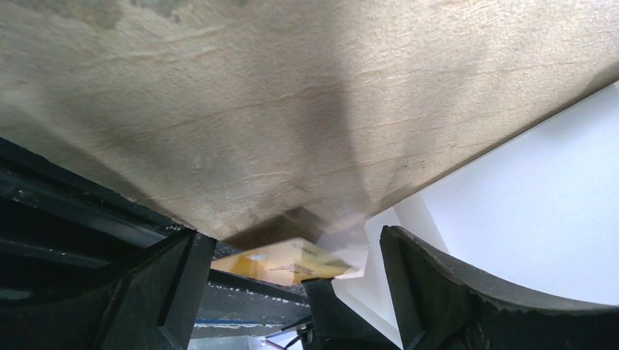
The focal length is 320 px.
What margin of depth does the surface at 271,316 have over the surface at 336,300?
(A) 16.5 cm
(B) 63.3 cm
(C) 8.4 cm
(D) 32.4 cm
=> (A) 16.5 cm
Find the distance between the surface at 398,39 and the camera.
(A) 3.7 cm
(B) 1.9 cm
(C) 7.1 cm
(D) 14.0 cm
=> (C) 7.1 cm
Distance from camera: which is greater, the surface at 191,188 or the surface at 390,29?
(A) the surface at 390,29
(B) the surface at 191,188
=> (B) the surface at 191,188
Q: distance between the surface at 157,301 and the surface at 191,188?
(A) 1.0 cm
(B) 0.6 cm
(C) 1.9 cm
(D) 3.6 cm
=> (D) 3.6 cm
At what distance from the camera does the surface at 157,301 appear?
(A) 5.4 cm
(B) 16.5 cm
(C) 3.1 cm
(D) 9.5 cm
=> (D) 9.5 cm
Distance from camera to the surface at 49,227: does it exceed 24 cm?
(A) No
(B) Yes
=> (A) No
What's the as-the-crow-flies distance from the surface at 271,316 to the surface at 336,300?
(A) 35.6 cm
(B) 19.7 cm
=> (B) 19.7 cm
